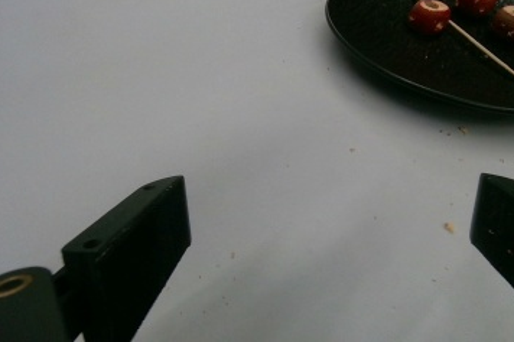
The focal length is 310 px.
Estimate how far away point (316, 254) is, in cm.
13.2
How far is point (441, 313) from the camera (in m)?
0.119
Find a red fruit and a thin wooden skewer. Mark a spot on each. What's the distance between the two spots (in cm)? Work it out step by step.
Red fruit: pixel (430, 13), depth: about 22.7 cm
Thin wooden skewer: pixel (464, 33), depth: about 23.7 cm
Difference in the image plane: about 3.2 cm
Depth difference = 23.7 - 22.7 = 1.0 cm
Distance = sqrt(difference in the image plane^2 + depth difference^2) = sqrt(3.2^2 + 1.0^2) = 3.4 cm
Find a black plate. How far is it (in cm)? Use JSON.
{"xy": [438, 65], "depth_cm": 21.1}
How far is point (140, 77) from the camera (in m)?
0.204
